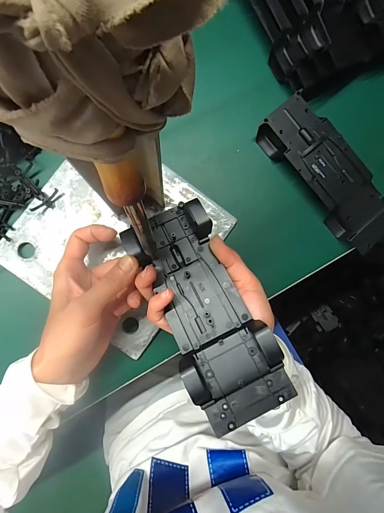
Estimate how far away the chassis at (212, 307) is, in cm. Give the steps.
Edges: (156, 214), (257, 417)
Real span ≈ 19.5 cm
Apparent span = √((257 - 156)² + (417 - 214)²) = 227 px
Focal length ≈ 280 px
Distance from the camera = focal length · real span / apparent span = 280 · 19.5 / 227 = 24.1 cm
